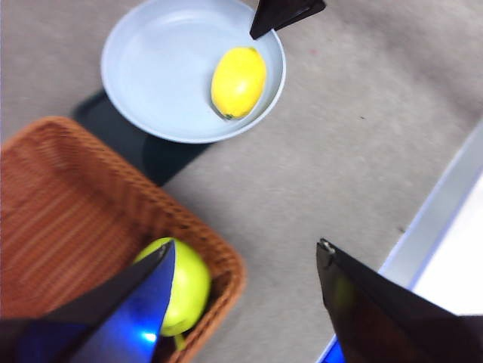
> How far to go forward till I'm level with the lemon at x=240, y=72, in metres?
0.335
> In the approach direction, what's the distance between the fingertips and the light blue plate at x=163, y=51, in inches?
16.5
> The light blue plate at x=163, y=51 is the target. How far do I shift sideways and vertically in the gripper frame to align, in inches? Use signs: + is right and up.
(-4.8, 2.9)
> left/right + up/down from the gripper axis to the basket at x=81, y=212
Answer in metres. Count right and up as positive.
(-0.191, -0.099)
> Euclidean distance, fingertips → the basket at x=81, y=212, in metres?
0.325
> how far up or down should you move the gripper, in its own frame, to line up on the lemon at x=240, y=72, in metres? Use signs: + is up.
0.050
